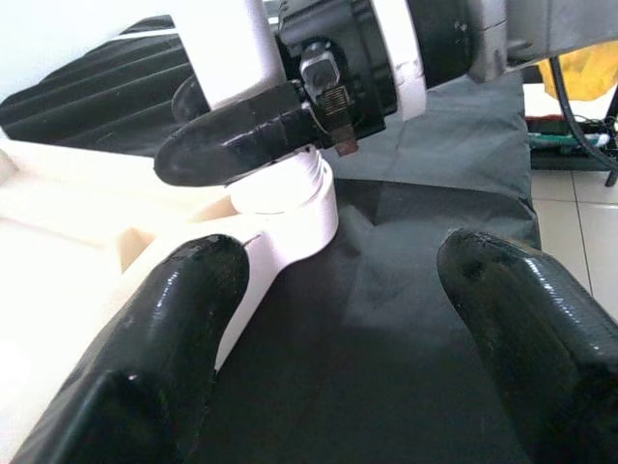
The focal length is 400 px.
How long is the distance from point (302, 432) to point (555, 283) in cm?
12.9

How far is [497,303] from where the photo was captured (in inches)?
2.91

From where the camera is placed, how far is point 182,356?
0.06 metres

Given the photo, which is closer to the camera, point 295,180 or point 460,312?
point 460,312

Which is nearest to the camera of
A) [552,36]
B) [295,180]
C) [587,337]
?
[587,337]

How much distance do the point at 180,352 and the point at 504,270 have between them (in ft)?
0.20

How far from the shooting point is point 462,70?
0.454 feet

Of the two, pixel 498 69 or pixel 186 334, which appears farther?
pixel 498 69

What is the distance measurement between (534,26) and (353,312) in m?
0.14

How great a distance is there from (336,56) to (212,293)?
0.09 meters

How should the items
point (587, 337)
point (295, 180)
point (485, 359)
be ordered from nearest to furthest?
point (587, 337), point (485, 359), point (295, 180)

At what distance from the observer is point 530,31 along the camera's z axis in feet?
0.41

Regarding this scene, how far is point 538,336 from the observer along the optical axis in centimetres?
6.3

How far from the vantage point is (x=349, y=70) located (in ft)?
0.43

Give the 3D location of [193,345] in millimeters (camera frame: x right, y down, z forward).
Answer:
(-21, 20, 67)

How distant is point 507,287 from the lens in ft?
0.24

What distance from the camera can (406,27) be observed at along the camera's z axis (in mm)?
126

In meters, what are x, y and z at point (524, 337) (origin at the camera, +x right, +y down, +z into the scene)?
(0.036, 0.018, 0.066)

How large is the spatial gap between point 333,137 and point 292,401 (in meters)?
0.11

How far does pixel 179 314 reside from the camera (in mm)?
67

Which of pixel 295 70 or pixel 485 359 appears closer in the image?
pixel 485 359

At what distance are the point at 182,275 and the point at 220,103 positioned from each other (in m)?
0.09

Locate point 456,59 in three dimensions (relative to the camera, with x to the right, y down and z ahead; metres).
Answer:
(0.049, -0.058, 0.134)
